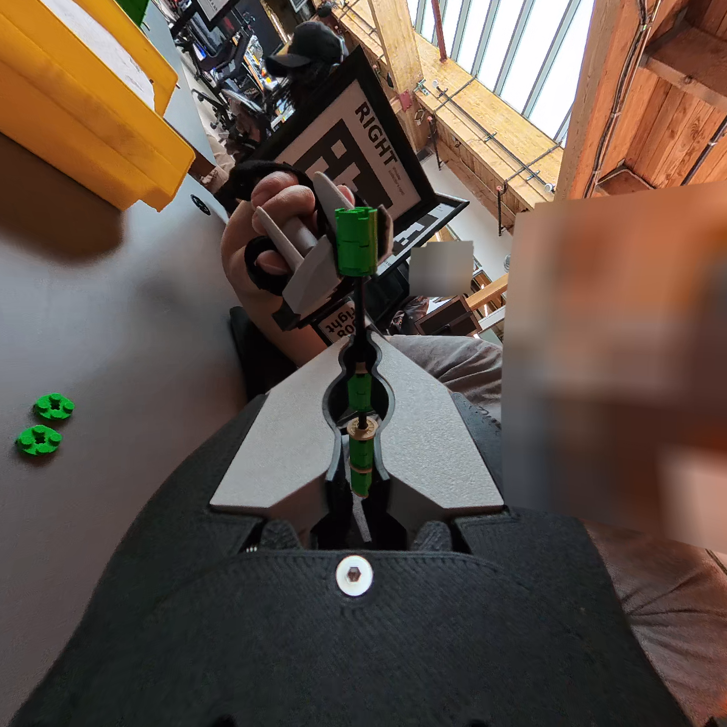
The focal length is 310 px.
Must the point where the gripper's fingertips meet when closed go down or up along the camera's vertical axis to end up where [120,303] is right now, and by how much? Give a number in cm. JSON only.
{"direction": "up", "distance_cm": 3.5}

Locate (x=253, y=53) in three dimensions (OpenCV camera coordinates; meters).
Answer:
(-1.498, -4.210, 4.138)

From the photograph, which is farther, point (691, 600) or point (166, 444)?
point (691, 600)

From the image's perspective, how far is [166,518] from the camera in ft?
0.205

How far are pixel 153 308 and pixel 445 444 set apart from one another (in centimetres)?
30.0

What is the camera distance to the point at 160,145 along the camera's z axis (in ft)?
0.893

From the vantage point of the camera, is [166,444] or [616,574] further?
[616,574]

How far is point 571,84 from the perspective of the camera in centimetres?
444.3

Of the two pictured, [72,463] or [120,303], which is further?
[120,303]

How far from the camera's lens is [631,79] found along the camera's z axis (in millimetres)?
2314

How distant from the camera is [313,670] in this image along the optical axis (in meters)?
0.041

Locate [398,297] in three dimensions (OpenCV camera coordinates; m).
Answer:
(0.204, -0.388, 1.800)

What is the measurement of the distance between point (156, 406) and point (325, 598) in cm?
23.3

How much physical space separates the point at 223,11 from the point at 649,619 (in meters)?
1.868

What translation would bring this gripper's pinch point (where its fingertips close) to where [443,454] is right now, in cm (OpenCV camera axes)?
(2.0, 3.7, -7.7)

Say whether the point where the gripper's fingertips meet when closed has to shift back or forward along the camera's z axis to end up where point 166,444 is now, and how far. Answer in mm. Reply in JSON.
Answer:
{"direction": "forward", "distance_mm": 65}

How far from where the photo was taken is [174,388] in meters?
0.250

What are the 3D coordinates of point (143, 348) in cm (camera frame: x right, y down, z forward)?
(-17.7, -1.2, 24.5)

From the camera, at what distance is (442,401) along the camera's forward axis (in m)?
0.092

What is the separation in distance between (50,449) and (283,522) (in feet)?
0.582

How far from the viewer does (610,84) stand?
7.763ft

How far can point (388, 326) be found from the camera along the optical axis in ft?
6.401

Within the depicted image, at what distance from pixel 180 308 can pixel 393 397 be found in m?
0.298

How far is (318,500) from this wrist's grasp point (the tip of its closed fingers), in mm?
95

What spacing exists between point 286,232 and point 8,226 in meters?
0.188

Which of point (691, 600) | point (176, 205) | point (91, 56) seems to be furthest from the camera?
point (176, 205)

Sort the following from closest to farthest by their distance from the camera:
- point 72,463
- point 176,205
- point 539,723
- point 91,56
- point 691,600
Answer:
1. point 539,723
2. point 72,463
3. point 91,56
4. point 691,600
5. point 176,205
